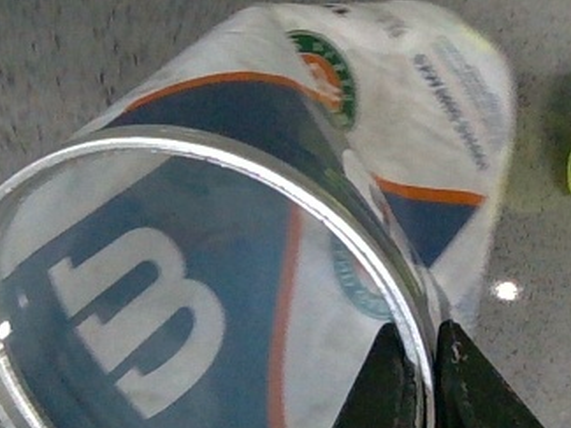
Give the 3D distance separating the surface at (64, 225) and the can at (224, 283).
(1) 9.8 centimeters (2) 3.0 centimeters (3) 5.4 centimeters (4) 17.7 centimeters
2
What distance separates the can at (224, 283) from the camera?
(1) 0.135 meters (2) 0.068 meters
1
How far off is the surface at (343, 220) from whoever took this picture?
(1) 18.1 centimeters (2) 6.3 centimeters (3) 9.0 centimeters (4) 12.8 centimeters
3
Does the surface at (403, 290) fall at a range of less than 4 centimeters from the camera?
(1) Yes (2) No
2
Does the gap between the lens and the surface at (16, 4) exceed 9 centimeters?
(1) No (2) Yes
2
